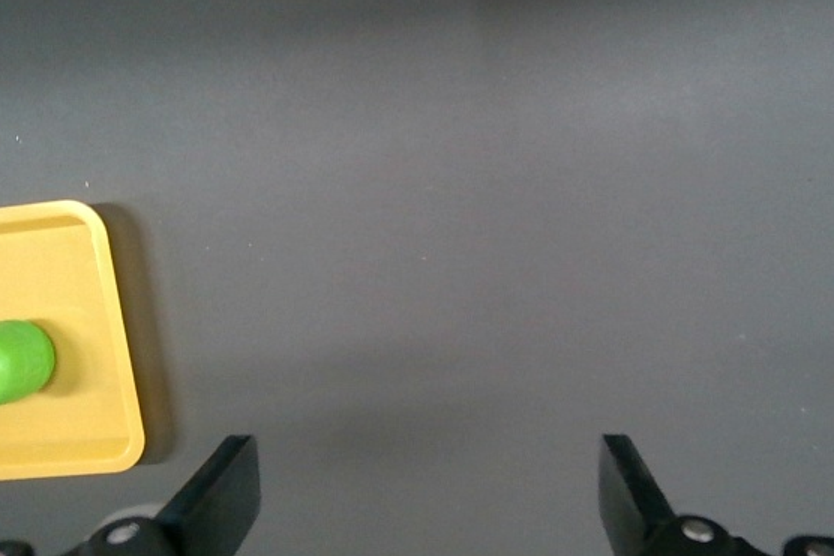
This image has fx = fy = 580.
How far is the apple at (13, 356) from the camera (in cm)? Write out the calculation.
Physical size: about 7.4 cm
Opposite edges: (13, 321), (13, 400)
Apparent size = 400 - 321 = 79 px
Distance from the camera = focal length * physical size / apparent size = 580 * 7.4 / 79 = 54.3 cm
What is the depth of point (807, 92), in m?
0.48
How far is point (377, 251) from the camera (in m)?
0.53
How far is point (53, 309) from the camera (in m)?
0.57
